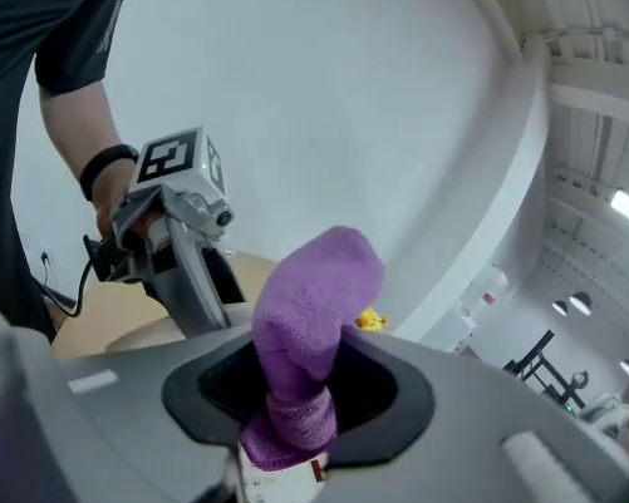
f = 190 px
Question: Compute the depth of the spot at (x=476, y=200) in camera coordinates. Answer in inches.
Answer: 33.4 in.

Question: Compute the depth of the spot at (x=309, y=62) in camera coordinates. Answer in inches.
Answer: 18.1 in.

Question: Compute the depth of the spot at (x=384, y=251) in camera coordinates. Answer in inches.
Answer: 41.5 in.

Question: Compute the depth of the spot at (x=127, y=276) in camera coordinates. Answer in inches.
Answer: 4.8 in.

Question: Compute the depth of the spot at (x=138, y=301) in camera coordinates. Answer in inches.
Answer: 13.3 in.

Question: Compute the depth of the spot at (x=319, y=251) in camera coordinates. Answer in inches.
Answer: 4.0 in.

